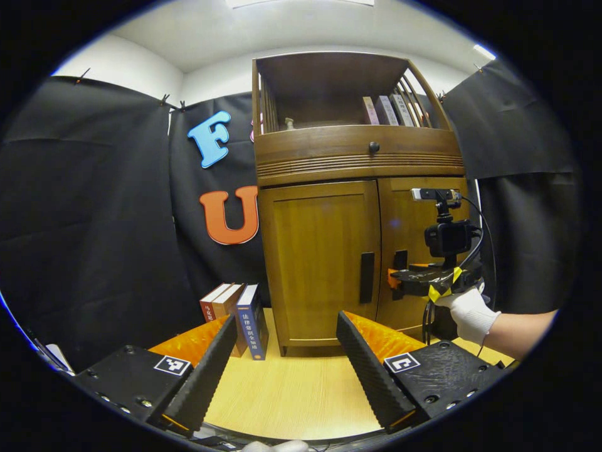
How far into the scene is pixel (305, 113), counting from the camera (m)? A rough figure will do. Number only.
0.72
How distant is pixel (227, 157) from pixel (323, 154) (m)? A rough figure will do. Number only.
0.64
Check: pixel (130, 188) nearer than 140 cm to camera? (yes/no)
yes
